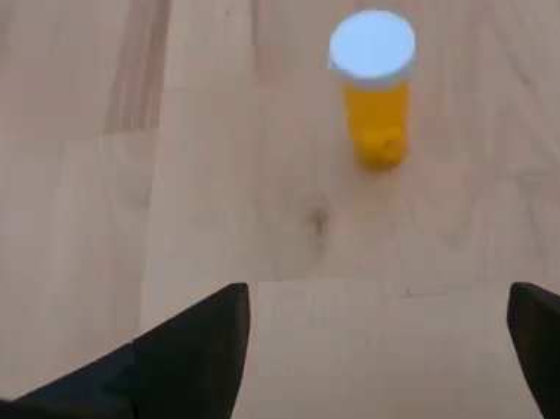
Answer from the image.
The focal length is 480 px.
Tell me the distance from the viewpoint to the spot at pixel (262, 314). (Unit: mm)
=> The camera is 181 millimeters from the spot at pixel (262, 314).
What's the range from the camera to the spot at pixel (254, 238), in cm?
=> The spot at pixel (254, 238) sits about 19.4 centimeters away.
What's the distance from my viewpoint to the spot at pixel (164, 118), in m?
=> Looks like 0.229 meters.
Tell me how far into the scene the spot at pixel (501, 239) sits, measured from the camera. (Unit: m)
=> It's about 0.170 meters away.
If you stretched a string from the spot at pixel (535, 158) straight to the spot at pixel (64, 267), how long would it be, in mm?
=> The distance is about 197 millimeters.
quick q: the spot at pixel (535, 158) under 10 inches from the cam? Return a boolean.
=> True
